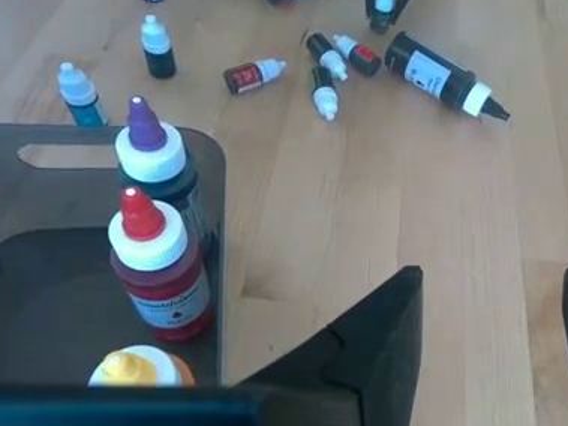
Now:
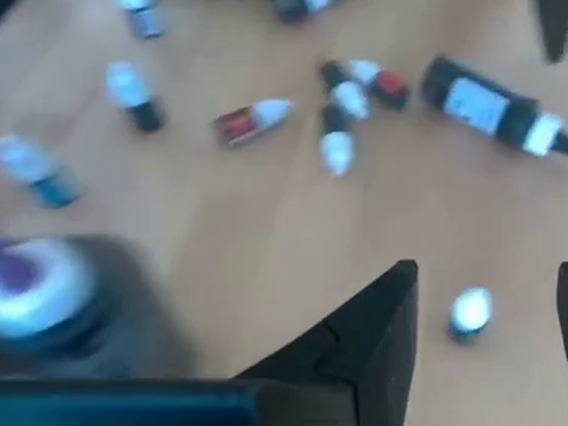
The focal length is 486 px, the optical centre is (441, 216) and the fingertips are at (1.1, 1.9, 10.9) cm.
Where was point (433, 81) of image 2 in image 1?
[394, 54]
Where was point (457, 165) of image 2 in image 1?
[414, 120]
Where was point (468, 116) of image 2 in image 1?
[420, 81]
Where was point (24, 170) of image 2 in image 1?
[74, 94]
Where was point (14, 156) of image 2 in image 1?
[71, 81]
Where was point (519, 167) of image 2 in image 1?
[459, 124]
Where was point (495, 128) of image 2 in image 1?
[440, 92]
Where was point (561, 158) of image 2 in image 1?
[489, 118]
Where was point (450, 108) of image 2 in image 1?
[408, 75]
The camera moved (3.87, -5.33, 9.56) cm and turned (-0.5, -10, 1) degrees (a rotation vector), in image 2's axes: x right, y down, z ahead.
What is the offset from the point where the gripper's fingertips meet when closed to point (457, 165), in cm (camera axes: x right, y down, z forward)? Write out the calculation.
In image 1: (414, 120)
Lens distortion: small
Corrected for the turn = (414, 120) rotated by (0.5, 10, -1) degrees = (497, 115)
Shift in y = 115 - 165 = -50 px
Pixels from centre = 115 - 216 = -101 px
Depth = (focal length * move down - pixels from centre * move ahead) / shift = (486 * (-5.33) - (-101) * 9.56) / (-50) = (-2590.38 - (-965.56)) / (-50) = -1624.82 / (-50) = 32.5 cm
Right of the camera = (x - centre x) * depth / focal length = (457 - 441) * 32.5 / 486 = 1.1 cm
Down from the camera = (y - centre y) * depth / focal length = (165 - 216) * 32.5 / 486 = -3.4 cm
Offset = (right, down, depth) - fingertips = (1.1, -3.4, 32.5) - (1.1, 1.9, 10.9) = (0.0, -5.3, 21.6) cm
Would closing now pinch that exact spot? no
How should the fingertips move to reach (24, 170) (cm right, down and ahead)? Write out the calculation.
In image 1: (74, 94)
Lens distortion: small
Corrected for the turn = (74, 94) rotated by (0.5, 10, -1) degrees = (190, 108)
Shift in x = 190 - 24 = 166 px
Pixels from centre = 190 - 441 = -251 px
Depth = (focal length * move right - pixels from centre * move ahead) / shift = (486 * 3.87 - (-251) * 9.56) / 166 = (1880.82 - (-2399.56)) / 166 = 4280.38 / 166 = 25.8 cm
Right of the camera: about -22.4 cm
Down from the camera: about -2.5 cm
Offset = (right, down, depth) - fingertips = (-22.4, -2.5, 25.8) - (1.1, 1.9, 10.9) = (-23.5, -4.4, 14.9) cm
Would closing now pinch that exact spot? no
